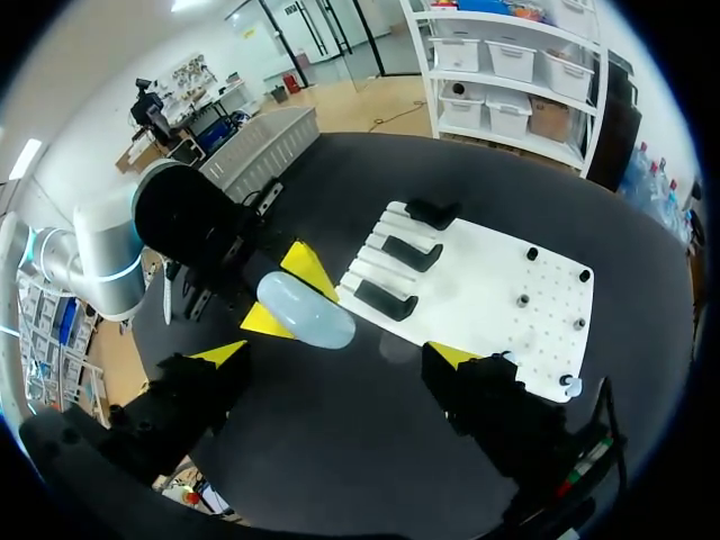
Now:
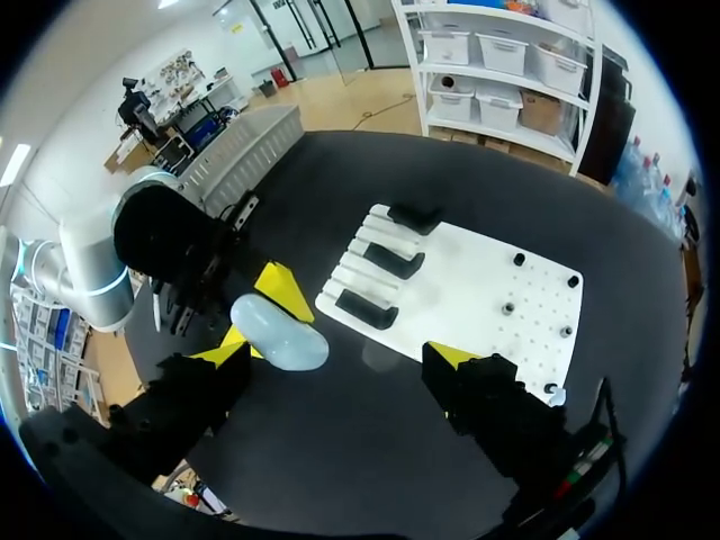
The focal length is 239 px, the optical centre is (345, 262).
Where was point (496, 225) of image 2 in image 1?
[509, 222]
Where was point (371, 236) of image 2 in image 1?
[389, 231]
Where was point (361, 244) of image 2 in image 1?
[379, 238]
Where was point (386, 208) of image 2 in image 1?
[403, 205]
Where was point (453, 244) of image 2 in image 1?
[469, 239]
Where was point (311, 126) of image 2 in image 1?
[326, 128]
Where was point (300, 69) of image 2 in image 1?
[312, 75]
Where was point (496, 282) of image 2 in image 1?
[511, 276]
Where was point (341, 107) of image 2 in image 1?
[353, 113]
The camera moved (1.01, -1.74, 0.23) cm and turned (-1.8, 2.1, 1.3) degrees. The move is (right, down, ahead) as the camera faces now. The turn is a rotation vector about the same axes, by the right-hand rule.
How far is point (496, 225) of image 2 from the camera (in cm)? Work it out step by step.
Same point in image 1: (509, 222)
Lens distortion: too large to triangulate
Estimated depth ≈ 24.9 cm
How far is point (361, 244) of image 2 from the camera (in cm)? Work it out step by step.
Same point in image 1: (379, 238)
Lens distortion: small
With the camera's turn undone = (379, 238) rotated by (1.8, -2.1, -1.3) degrees = (370, 230)
Disparity in y = 230 - 244 = -14 px
Pixels from centre = 230 - 262 = -32 px
Depth = (focal length · move down - pixels from centre · move ahead) / disparity = (239 · (-1.74) - (-32) · 0.23) / (-14) = (-415.86 - (-7.36)) / (-14) = -408.5 / (-14) = 29.2 cm
